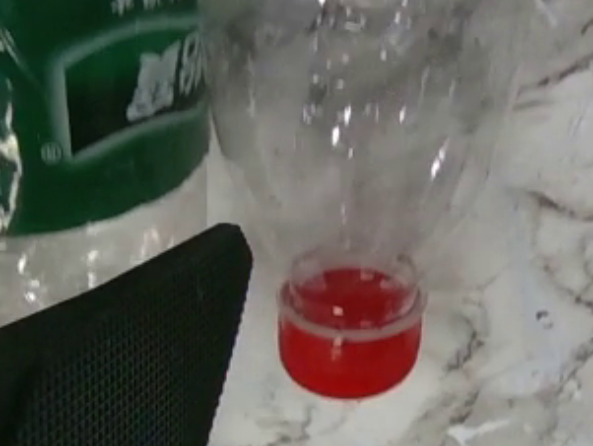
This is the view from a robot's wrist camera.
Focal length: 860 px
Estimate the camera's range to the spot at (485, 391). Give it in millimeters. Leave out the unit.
246

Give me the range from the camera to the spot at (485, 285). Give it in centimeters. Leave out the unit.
22.9

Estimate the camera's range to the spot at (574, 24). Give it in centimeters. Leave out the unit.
19.4

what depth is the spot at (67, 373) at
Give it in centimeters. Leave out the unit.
9.8

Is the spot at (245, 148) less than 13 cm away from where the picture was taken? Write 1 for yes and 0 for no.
0

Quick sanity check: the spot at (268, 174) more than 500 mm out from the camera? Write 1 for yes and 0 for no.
0

